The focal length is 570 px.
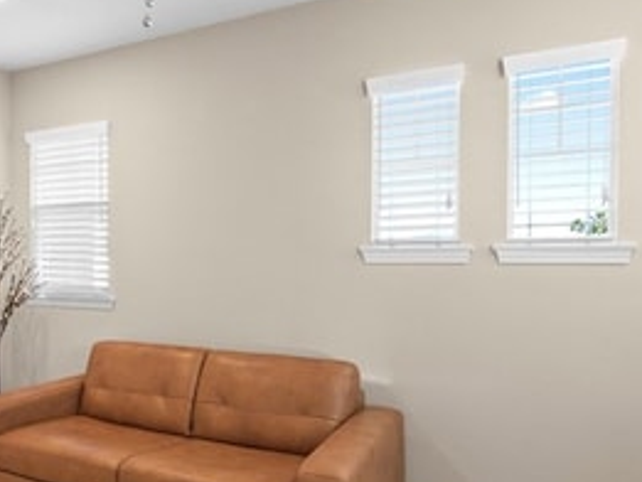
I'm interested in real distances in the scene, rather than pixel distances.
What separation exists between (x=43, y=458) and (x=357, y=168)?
2.17 meters

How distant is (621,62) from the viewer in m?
2.79

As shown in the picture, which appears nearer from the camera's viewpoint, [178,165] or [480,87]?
[480,87]

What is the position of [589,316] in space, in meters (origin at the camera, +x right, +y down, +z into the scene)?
(1.14, 0.34, 2.81)

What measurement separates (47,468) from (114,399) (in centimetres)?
64

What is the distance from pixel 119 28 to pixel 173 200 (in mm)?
1134

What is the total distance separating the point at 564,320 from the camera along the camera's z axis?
2837 mm

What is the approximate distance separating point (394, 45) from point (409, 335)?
1507 mm

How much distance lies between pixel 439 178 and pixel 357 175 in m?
0.41

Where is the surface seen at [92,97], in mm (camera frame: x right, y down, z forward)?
(-1626, -1006, 3758)

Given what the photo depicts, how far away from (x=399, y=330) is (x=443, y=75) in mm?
1303

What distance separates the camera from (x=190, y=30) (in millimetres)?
3504

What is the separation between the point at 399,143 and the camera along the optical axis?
3.10 meters

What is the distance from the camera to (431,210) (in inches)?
120

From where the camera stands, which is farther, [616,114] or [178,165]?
[178,165]

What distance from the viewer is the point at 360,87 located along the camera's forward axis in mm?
3152

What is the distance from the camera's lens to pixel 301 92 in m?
3.25

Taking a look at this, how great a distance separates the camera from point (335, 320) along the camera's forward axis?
3159 mm

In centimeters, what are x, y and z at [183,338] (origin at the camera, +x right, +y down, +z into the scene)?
(-89, 61, 345)

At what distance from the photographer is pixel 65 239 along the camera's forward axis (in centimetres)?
384
